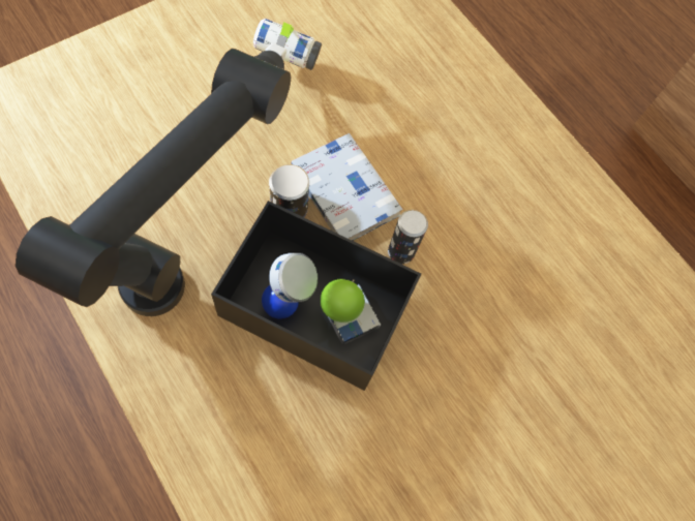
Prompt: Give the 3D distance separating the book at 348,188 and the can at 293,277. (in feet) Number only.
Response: 0.8

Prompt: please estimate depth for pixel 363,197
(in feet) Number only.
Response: 4.3

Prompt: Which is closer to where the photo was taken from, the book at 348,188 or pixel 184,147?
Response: pixel 184,147

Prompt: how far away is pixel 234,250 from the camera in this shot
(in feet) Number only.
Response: 4.2

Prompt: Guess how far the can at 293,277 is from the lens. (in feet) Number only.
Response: 3.7

